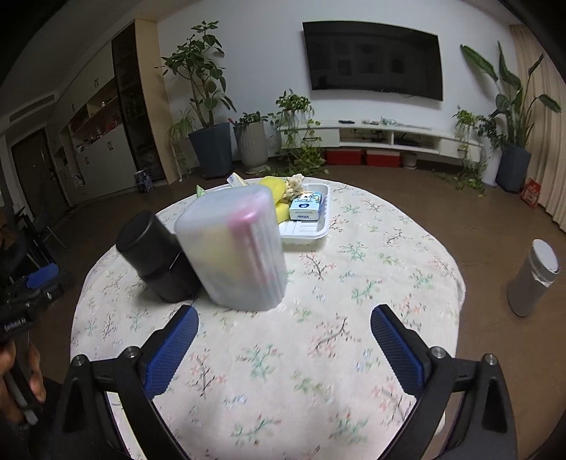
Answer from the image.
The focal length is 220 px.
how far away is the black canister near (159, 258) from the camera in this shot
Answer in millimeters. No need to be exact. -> 232 mm
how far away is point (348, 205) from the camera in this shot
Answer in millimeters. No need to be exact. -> 426 mm
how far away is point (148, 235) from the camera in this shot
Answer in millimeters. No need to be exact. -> 214 mm
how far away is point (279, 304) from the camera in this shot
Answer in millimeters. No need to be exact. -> 261 mm
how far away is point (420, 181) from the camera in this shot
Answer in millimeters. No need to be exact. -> 1552 mm
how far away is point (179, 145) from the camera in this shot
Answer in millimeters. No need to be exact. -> 2121 mm
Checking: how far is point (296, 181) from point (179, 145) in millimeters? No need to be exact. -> 2365 mm
